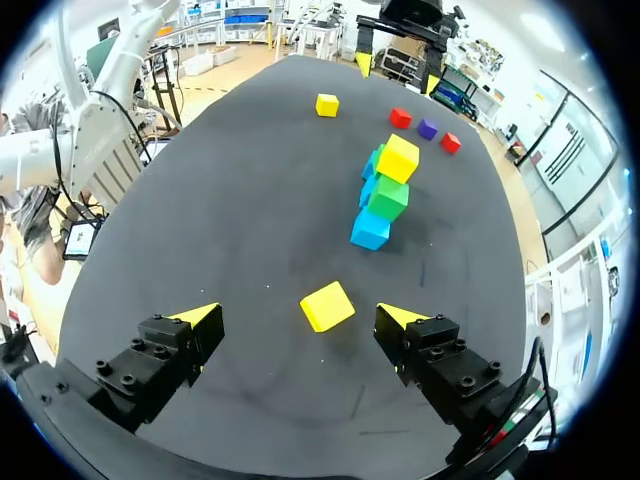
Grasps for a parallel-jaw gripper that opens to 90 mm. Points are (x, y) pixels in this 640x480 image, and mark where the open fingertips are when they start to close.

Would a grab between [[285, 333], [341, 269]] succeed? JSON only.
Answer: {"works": true}

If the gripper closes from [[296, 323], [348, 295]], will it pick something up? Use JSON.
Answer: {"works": true}

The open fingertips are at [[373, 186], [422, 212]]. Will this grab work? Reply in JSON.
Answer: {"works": false, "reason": "slips"}

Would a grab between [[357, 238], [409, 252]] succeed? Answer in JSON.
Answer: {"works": false, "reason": "misses"}

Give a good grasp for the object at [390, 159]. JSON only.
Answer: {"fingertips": [[357, 165], [421, 189]]}

